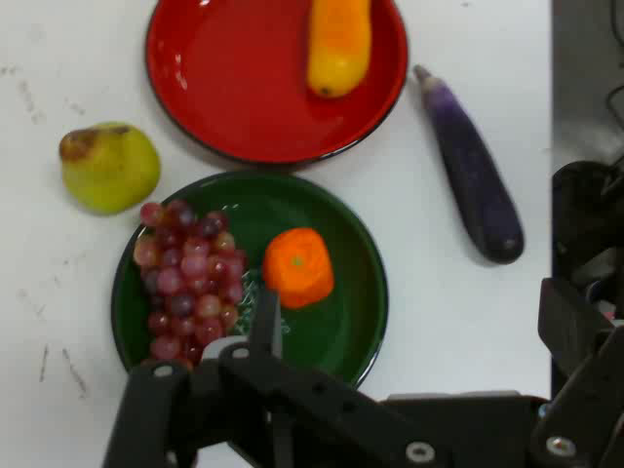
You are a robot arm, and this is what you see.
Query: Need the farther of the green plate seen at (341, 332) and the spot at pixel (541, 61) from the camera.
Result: the spot at pixel (541, 61)
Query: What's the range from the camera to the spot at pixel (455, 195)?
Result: 20.8 inches
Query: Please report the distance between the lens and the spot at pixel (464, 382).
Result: 19.4 inches
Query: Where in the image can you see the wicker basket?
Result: I can't see the wicker basket here.
